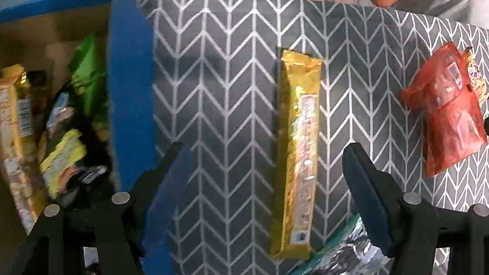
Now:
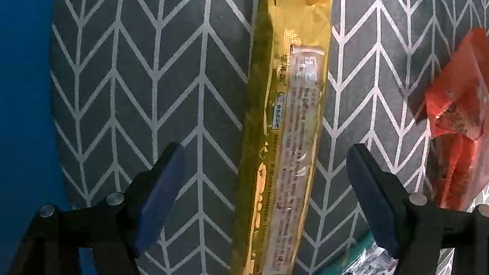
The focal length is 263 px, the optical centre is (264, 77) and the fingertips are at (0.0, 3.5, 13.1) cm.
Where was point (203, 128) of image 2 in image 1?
[254, 142]
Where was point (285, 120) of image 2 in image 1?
[299, 130]
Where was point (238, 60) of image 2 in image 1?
[272, 103]
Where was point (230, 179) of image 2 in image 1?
[270, 171]
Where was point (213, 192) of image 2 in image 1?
[260, 180]
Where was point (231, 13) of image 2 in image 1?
[266, 79]
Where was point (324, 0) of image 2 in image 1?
[316, 68]
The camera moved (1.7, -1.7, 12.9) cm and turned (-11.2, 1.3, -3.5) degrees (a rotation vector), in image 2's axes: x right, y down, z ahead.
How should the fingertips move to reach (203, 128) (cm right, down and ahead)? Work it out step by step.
In image 1: (254, 142)
Lens distortion: small
Without the rotation = (254, 142) rotated by (11.2, -1.3, 3.5) degrees = (246, 89)
Disparity in x = 246 − 203 = 43 px
Pixels from centre = 246 − 264 = -18 px
Depth = (focal length × move right − pixels from centre × move ahead) / disparity = (263 × 1.7 − (-18) × 12.9) / 43 = (447.1 − (-232.2)) / 43 = 679.3 / 43 = 15.8 cm
Right of the camera ≈ -3.8 cm
Down from the camera ≈ 3.2 cm
Offset = (right, down, depth) − fingertips = (-3.8, 3.2, 15.8) − (0.0, 3.5, 13.1) = (-3.8, -0.3, 2.7) cm
Would the fingertips close on that exact spot? no
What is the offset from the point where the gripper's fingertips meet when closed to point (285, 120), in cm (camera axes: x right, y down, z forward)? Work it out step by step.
In image 1: (299, 130)
Lens distortion: small
Without the rotation = (299, 130) rotated by (11.2, -1.3, 3.5) degrees = (291, 80)
Disparity in y = 80 − 120 = -40 px
Pixels from centre = 80 − 77 = 3 px
Depth = (focal length × move down − pixels from centre × move ahead) / disparity = (263 × (-1.7) − 3 × 12.9) / (-40) = (-447.1 − 38.7) / (-40) = -485.8 / (-40) = 12.1 cm
Right of the camera = (x − centre x) × depth / focal length = (285 − 264) × 12.1 / 263 = 1.0 cm
Down from the camera = (y − centre y) × depth / focal length = (120 − 77) × 12.1 / 263 = 2.0 cm
Offset = (right, down, depth) − fingertips = (1.0, 2.0, 12.1) − (0.0, 3.5, 13.1) = (1.0, -1.5, -1.0) cm
Would the fingertips close on that exact spot? maybe
